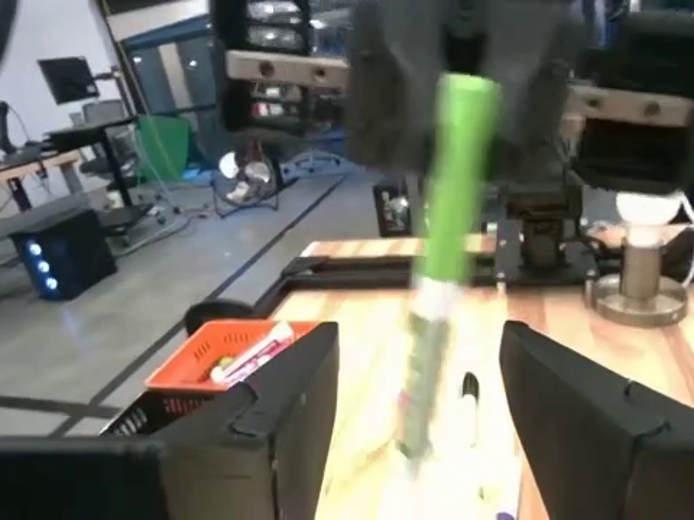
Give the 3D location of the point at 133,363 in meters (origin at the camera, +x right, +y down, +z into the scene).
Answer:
(-1.016, 0.496, 2.306)

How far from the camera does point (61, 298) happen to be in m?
3.26

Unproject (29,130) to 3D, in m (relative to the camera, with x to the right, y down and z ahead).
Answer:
(-2.826, -1.156, 4.373)

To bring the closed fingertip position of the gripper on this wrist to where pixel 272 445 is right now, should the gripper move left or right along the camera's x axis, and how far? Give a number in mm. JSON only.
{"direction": "left", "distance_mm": 27}

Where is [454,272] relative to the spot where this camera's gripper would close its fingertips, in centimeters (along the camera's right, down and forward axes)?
(0.8, -1.7, 0.3)

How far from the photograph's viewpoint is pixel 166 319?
8.776 feet

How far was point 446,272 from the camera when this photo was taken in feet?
0.36

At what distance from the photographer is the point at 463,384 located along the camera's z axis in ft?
1.43

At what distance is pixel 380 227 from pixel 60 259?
7.077ft

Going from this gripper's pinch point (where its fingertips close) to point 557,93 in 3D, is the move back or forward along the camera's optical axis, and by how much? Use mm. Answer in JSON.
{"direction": "forward", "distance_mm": 30}

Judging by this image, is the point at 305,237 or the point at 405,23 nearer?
the point at 405,23

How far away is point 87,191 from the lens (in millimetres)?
4134

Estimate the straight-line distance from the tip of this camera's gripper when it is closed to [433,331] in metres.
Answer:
0.01

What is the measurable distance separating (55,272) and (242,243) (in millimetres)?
1223

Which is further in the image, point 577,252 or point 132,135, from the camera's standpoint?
point 132,135

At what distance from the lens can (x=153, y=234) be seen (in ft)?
13.84

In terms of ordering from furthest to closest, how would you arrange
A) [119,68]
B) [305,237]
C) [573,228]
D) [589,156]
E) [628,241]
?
1. [119,68]
2. [305,237]
3. [573,228]
4. [628,241]
5. [589,156]

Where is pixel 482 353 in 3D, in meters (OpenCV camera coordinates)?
(0.144, 0.099, 0.485)

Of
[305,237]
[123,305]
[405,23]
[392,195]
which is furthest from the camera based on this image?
[305,237]

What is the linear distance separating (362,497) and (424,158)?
1.016 feet

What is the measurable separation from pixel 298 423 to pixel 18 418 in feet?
8.25

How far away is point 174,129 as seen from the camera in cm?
497.8

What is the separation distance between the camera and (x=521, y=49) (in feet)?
0.44

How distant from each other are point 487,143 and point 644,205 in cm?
43.7

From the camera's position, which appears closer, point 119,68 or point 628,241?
point 628,241

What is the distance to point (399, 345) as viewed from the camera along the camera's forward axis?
1.728 feet

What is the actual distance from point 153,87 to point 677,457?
5.47 meters
